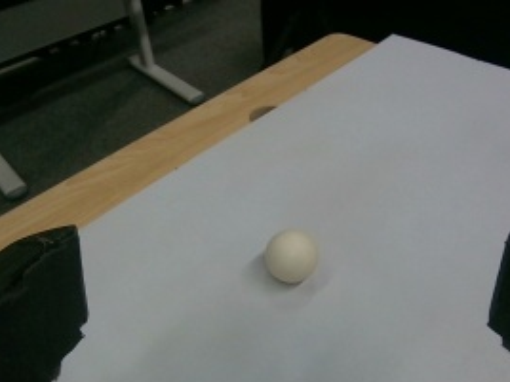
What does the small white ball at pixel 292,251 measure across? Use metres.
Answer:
0.038 m.
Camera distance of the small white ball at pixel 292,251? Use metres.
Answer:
0.299 m.
